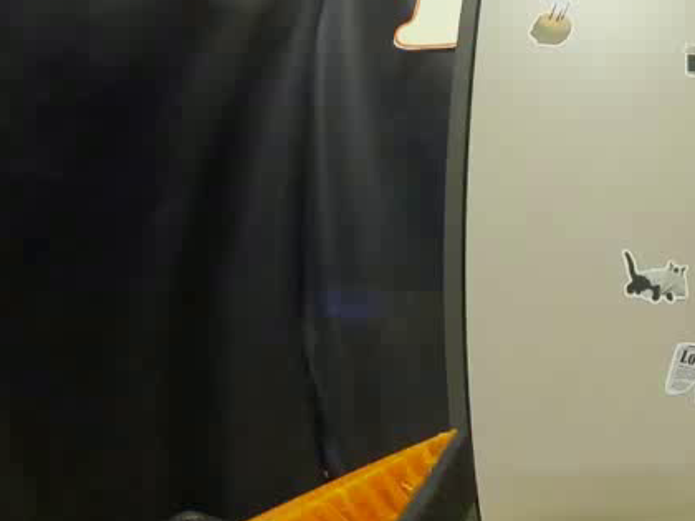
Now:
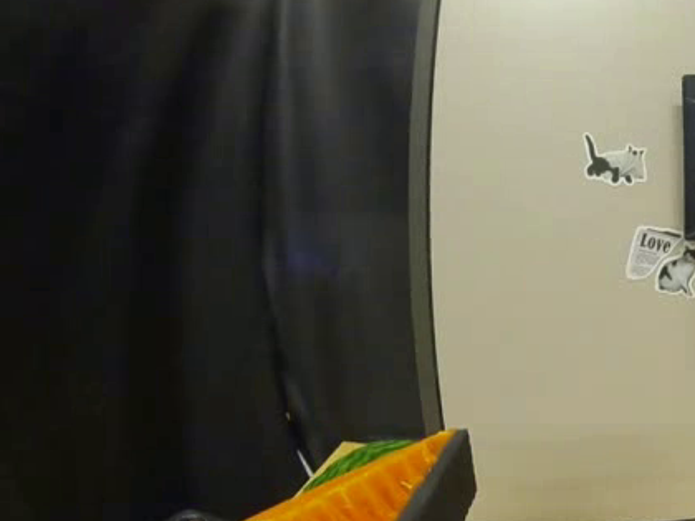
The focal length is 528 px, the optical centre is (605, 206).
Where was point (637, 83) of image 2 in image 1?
[679, 194]
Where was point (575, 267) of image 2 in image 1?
[613, 379]
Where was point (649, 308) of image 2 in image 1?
[687, 418]
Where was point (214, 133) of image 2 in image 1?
[251, 204]
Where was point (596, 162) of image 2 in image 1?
[636, 280]
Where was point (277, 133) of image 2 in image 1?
[315, 201]
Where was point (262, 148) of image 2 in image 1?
[301, 216]
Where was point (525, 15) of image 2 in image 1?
[560, 119]
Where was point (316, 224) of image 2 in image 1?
[357, 294]
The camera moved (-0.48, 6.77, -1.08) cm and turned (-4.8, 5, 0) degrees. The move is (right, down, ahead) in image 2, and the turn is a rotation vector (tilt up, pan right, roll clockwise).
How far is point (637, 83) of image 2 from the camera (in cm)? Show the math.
Same point in image 1: (679, 194)
Lens distortion: too large to triangulate
Depth ≈ 42.4 cm
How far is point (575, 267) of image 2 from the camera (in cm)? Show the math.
Same point in image 1: (613, 379)
Lens distortion: too large to triangulate
Depth ≈ 42.6 cm
